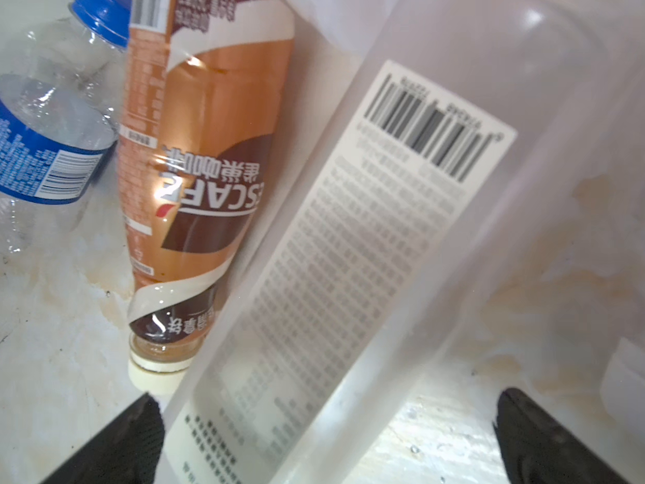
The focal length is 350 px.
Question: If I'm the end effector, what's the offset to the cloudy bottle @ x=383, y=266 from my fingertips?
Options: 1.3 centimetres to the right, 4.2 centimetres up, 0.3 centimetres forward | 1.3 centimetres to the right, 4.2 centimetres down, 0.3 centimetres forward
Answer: 1.3 centimetres to the right, 4.2 centimetres up, 0.3 centimetres forward

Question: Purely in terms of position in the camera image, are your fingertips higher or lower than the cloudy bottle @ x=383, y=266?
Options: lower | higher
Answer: lower

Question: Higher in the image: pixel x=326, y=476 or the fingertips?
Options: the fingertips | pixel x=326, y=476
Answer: the fingertips

